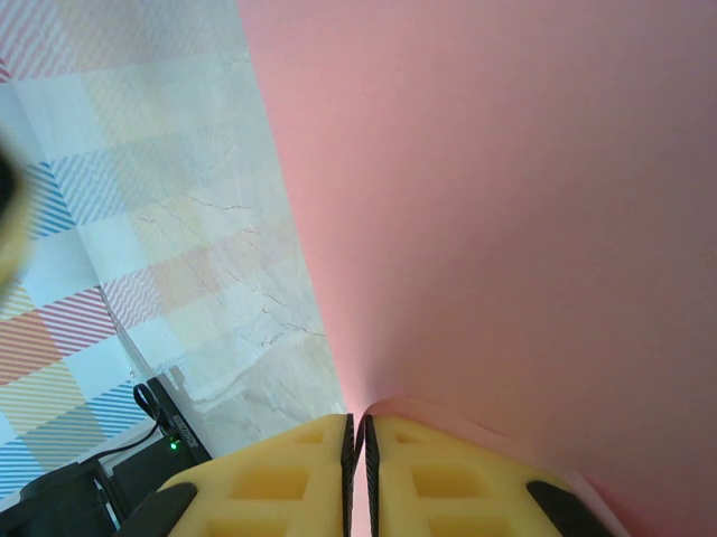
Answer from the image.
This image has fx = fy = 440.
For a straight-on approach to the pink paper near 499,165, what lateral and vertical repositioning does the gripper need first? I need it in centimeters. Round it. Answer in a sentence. To line the gripper up with the pink paper near 499,165, it should move 2 cm to the right and 6 cm up.
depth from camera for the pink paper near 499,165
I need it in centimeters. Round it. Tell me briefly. The depth of the pink paper near 499,165 is 5 cm.
